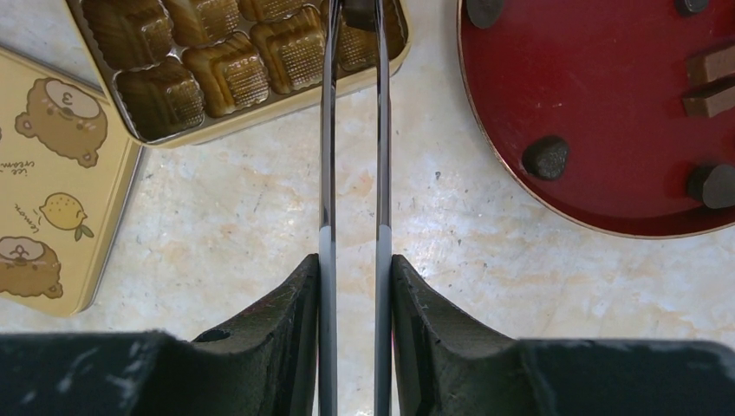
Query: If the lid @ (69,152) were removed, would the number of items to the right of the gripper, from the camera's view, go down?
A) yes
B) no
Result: B)
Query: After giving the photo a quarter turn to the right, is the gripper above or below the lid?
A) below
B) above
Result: A)
